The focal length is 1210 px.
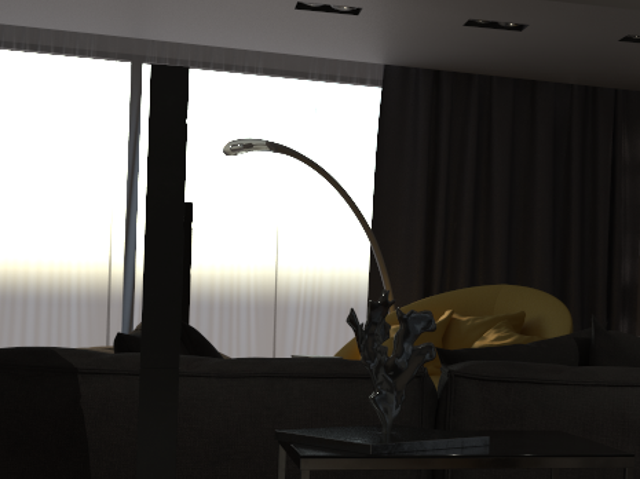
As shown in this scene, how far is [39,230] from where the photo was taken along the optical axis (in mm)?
8240

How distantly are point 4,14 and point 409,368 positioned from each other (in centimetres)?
584

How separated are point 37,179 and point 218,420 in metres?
5.82

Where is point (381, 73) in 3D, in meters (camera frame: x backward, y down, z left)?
(-8.85, -1.20, -0.45)

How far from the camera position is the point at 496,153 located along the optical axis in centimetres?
855

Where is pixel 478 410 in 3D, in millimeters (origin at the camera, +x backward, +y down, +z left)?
(-2698, 385, -353)

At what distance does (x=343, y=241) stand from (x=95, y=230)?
65.6 inches

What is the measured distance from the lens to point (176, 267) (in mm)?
2400

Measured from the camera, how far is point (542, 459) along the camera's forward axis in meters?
2.10

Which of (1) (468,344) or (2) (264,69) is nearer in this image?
(1) (468,344)

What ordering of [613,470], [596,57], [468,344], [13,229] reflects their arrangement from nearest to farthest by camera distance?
[613,470]
[468,344]
[596,57]
[13,229]

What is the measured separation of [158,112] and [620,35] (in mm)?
5156

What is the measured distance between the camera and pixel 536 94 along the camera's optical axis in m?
8.65

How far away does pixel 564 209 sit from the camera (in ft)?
28.7

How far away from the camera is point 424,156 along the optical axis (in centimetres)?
842

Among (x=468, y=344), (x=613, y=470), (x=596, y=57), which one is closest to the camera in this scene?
(x=613, y=470)

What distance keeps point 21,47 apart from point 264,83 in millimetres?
1569

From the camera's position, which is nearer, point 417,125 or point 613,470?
point 613,470

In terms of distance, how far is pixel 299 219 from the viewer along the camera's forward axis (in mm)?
8631

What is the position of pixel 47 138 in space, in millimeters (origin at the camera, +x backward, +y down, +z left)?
(-8296, -648, 1732)

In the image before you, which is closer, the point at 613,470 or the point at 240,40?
the point at 613,470

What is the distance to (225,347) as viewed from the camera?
27.9 ft

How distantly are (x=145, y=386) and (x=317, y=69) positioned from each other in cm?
649
